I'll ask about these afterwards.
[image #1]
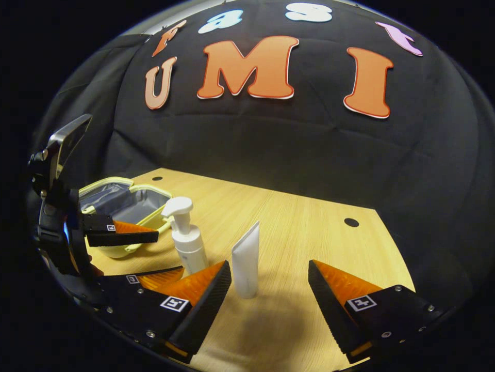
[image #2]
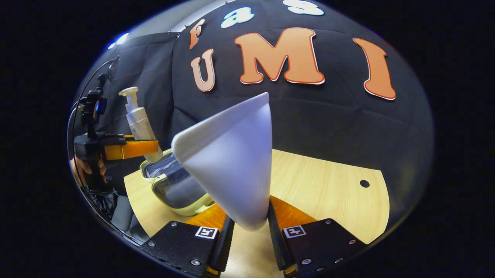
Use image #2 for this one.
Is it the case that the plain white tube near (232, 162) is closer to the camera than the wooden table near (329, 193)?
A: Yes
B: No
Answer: A
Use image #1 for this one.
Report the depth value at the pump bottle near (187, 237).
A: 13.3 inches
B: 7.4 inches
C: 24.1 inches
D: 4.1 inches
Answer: B
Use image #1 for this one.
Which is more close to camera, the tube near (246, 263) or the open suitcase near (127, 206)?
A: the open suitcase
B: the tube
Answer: B
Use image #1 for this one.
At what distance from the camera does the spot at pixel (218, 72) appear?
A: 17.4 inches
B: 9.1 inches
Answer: A
